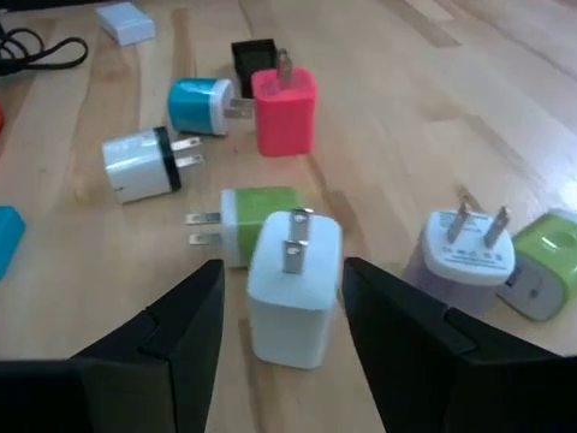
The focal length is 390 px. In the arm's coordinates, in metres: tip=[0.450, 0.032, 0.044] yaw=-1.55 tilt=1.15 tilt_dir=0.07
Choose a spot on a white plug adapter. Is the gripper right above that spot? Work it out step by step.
White plug adapter: at (292, 286)
Going straight down, the gripper lands at: (296, 308)
Gap right in the picture ≈ 0.000 m
Gap up in the picture ≈ 0.005 m
Picture right, in the arm's axes = (cos(yaw), sin(yaw)) = (cos(-1.55), sin(-1.55)) = (0.021, -1.000)
Picture up, in the arm's axes = (-sin(yaw), cos(yaw)) = (1.000, 0.021)
Move = gap right * picture right + gap up * picture up = 0.000 * (0.021, -1.000) + 0.005 * (1.000, 0.021) = (0.005, 0.000) m
Goal = tip + move = (0.450, 0.032) + (0.005, 0.000) = (0.455, 0.032) m
Length of the move = sqrt(0.005^2 + 0.000^2) = 0.005 m
Lined up (within 0.02 m)? 0.005 < 0.02, so yes
